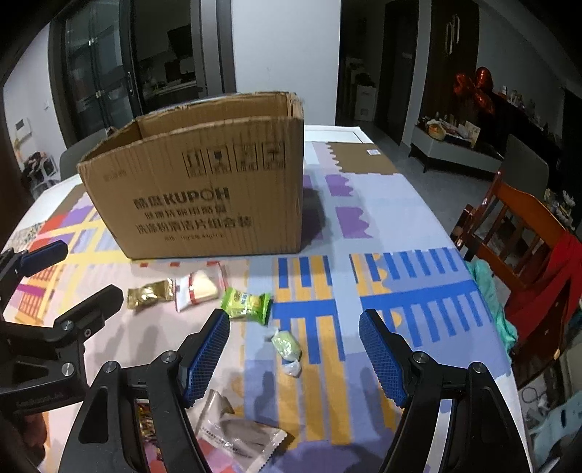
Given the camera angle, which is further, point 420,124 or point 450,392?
point 420,124

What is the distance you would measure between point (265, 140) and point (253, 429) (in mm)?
205

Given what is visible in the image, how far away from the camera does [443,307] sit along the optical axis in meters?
0.200

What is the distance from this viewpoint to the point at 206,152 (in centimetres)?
15.0

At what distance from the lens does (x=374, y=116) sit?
2.854 m

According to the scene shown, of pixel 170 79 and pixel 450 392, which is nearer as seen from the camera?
pixel 450 392

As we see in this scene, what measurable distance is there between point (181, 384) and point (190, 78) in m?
3.836

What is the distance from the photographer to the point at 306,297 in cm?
21.6

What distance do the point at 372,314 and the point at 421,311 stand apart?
5.15 inches

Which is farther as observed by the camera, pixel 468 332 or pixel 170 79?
pixel 170 79

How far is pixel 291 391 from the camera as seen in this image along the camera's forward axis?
0.514ft

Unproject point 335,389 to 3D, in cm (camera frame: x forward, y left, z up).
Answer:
(15.6, -3.3, -11.4)

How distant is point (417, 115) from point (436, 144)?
0.493 m

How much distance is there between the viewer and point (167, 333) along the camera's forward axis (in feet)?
0.611

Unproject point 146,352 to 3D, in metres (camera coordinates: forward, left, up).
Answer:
(0.170, 0.147, -0.100)

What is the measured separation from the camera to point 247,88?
1026mm

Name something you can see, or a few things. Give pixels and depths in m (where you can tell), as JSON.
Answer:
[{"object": "wooden chair", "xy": [517, 233]}, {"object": "clear empty-looking wrapper", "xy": [240, 433]}, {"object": "pale green twisted candy", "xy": [286, 346], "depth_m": 0.175}, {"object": "green packet", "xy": [247, 304], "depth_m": 0.197}, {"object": "open brown cardboard box", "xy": [204, 189], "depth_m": 0.176}, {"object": "gold wrapper", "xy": [149, 294], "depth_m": 0.205}]

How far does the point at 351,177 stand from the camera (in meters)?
0.366
